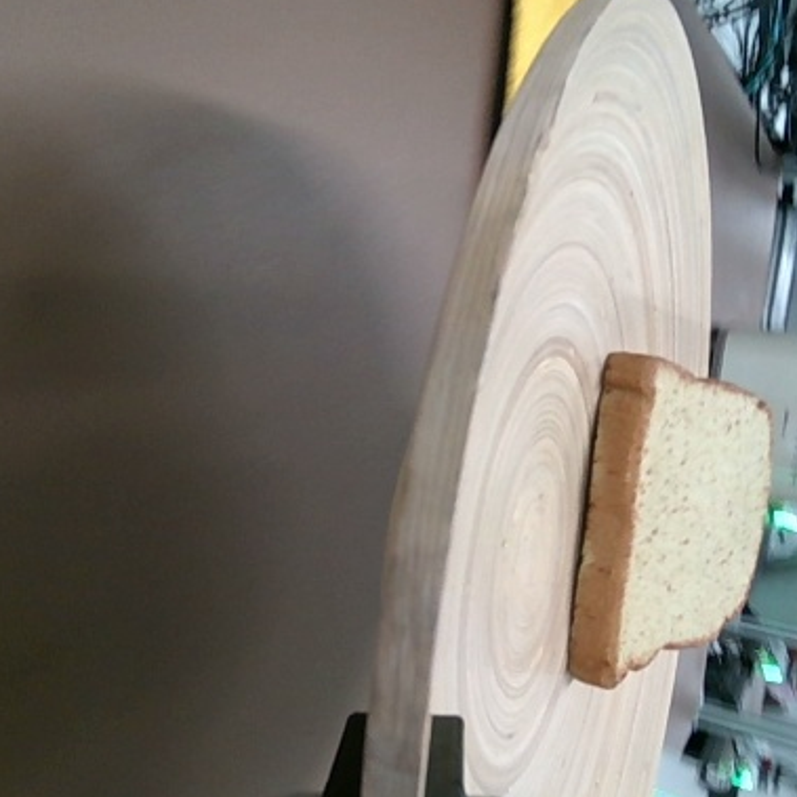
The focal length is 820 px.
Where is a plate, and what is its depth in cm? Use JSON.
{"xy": [509, 488], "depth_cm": 20.7}
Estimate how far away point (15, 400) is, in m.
0.22
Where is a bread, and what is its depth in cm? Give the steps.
Pixel: (680, 514)
Edges: (656, 655), (693, 376)
Span in pixels = √((693 − 656)² + (655 − 376)²) = 281 px
Real span ≈ 9.9 cm
Depth = focal length × real span ÷ span in pixels = 820 × 9.9 ÷ 281 = 28.9 cm
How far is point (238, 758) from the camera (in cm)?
33.3
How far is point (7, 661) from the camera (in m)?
0.23
